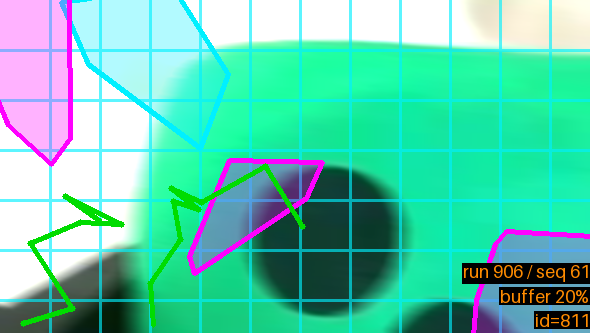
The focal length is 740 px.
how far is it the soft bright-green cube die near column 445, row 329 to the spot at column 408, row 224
approx 12 millimeters
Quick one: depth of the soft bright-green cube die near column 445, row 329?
Estimated at 81 millimeters.
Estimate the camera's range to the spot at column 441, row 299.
Looks like 81 millimeters.
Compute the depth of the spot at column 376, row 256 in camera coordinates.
Maybe 82 millimeters.
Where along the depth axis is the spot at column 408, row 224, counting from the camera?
Close to 81 millimeters.
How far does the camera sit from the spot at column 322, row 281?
It's 82 millimeters away.
